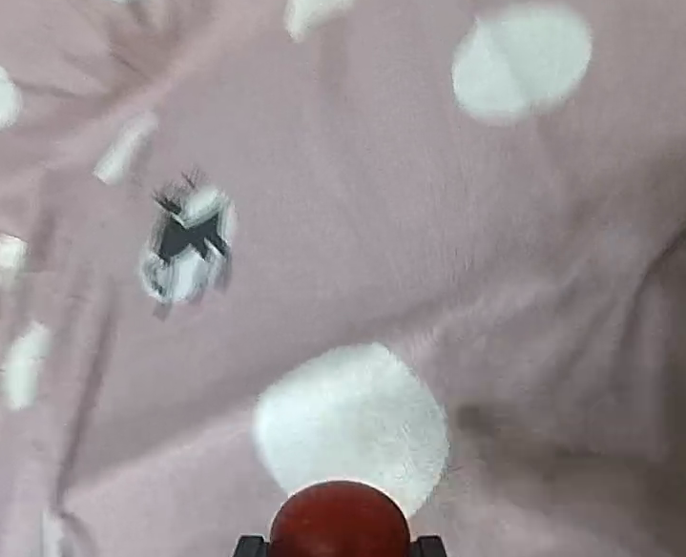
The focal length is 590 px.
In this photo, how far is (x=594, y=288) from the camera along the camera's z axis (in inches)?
5.64

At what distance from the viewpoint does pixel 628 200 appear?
7.05 inches

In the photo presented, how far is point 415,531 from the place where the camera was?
17.0 centimetres

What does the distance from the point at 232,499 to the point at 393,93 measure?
0.195m

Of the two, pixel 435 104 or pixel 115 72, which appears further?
pixel 115 72

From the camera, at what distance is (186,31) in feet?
1.384

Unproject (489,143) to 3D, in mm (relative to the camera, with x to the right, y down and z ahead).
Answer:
(58, -56, 225)

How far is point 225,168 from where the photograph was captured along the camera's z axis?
13.02 inches

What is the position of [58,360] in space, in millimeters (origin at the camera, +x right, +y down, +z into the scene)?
(-186, 46, 348)

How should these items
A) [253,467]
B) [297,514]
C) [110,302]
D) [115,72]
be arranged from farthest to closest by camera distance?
[115,72]
[110,302]
[253,467]
[297,514]

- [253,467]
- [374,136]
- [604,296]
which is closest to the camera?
[604,296]

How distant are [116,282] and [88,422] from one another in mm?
94

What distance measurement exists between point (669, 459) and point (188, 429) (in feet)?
0.554

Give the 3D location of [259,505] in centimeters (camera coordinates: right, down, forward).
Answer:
(-3.0, 8.0, 19.6)

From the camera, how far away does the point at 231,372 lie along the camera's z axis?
0.247 meters

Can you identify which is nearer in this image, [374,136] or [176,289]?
[374,136]

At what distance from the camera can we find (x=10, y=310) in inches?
17.35

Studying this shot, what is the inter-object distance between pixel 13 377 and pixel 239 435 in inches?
11.30

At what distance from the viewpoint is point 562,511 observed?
14.0 centimetres

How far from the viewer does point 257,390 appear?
201mm

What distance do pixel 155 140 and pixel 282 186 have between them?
0.172 meters

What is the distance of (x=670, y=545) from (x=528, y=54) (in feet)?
0.660

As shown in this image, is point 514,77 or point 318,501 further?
point 514,77
